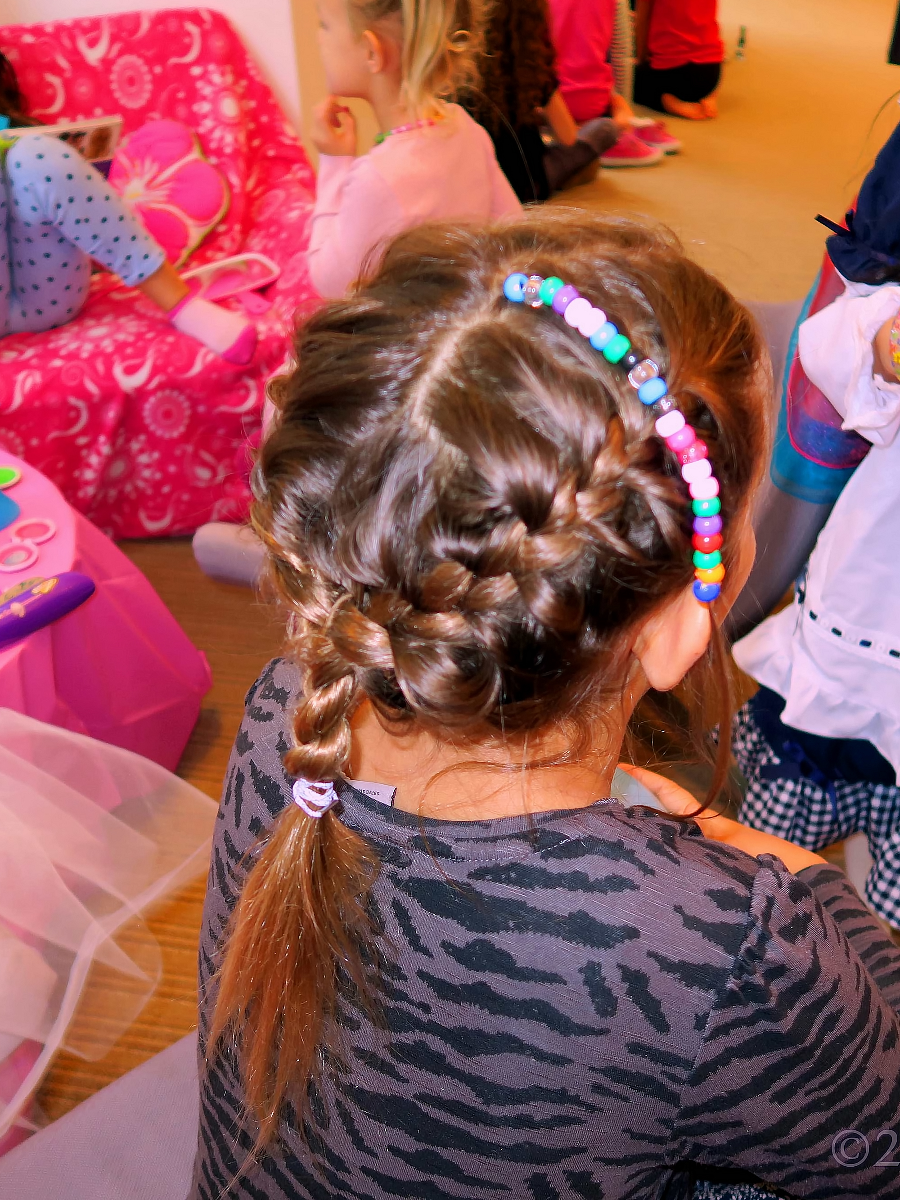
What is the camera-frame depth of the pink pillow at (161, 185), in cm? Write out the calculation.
Edges: (132, 131), (209, 232)
True size parallel to the image plane ≈ 29.1 cm
Size in pixels = √((209 - 132)² + (232 - 131)²) = 127 px
Focal length ≈ 1140 px
Depth = focal length × true size / size in pixels = 1140 × 29.1 / 127 = 261.2 cm
